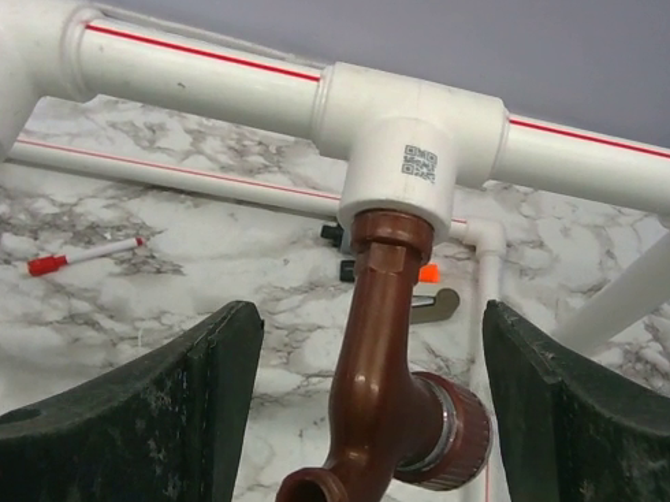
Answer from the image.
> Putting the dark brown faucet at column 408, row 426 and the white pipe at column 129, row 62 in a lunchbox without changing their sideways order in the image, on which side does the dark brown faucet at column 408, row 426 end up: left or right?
right
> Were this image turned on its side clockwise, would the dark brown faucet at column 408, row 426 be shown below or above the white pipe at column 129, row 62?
below
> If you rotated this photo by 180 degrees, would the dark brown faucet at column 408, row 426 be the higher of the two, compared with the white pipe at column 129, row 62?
yes
